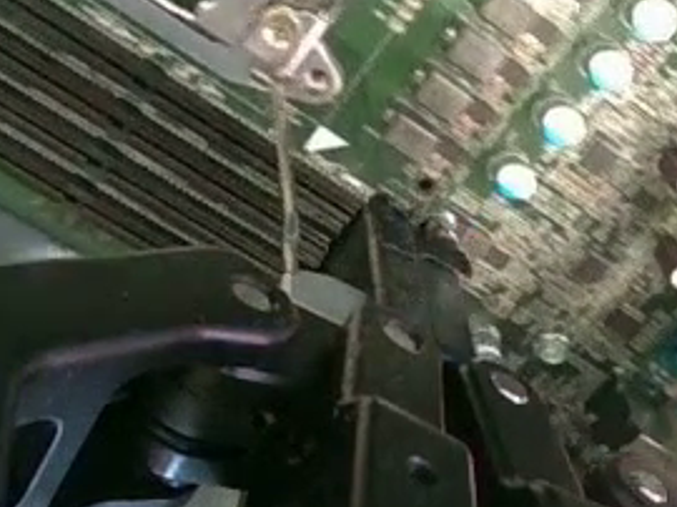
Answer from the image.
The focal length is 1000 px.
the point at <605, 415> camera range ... 23.3cm
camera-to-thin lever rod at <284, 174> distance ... 21.0cm
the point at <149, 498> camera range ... 10.4cm
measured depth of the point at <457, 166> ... 21.4cm
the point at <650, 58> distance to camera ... 20.3cm
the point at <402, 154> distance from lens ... 21.1cm
